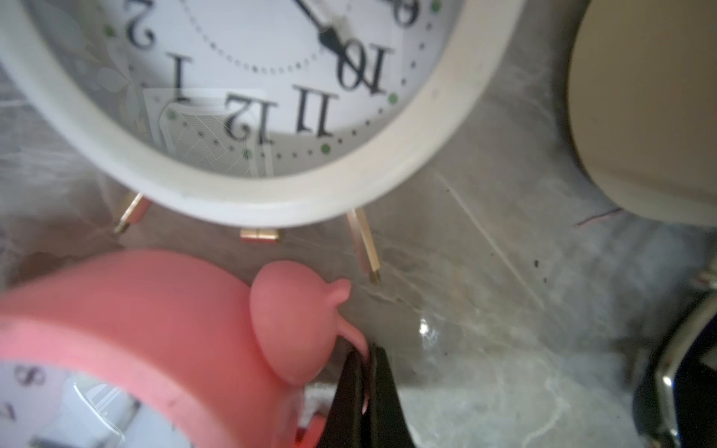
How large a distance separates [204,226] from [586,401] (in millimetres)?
164

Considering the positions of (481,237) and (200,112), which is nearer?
(200,112)

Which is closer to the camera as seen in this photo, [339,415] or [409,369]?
[339,415]

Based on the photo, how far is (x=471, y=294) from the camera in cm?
9.4

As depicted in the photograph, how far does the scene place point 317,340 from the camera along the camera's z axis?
82mm

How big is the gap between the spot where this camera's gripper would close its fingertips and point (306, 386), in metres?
0.022

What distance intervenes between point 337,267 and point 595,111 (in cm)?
8.9

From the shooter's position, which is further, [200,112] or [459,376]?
[459,376]

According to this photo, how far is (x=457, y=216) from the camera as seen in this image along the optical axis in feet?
0.289

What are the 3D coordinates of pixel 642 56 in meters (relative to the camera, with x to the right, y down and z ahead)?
(0.067, -0.037, 0.059)

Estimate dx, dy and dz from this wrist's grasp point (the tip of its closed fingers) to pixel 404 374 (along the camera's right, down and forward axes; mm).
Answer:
(18, 5, 5)

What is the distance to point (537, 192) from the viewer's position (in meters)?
0.087

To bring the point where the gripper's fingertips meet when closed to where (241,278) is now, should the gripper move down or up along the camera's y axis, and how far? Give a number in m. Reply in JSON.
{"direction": "up", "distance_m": 0.032}

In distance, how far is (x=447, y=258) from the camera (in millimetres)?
91

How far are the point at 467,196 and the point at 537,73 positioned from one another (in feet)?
0.136

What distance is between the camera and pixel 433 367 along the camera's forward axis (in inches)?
3.91

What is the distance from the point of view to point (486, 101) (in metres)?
0.081

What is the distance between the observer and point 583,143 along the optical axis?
0.251ft

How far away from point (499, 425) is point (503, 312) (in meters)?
0.049

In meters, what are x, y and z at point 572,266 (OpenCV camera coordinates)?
(0.079, 0.015, 0.093)

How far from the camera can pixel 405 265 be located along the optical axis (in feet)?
0.300

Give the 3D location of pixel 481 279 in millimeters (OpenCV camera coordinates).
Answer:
(46, 19, 93)

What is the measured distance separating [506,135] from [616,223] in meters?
0.052

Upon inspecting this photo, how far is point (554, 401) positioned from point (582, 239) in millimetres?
64

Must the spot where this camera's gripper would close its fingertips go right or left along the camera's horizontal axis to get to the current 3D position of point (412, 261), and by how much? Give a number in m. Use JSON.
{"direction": "right", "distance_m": 0.020}
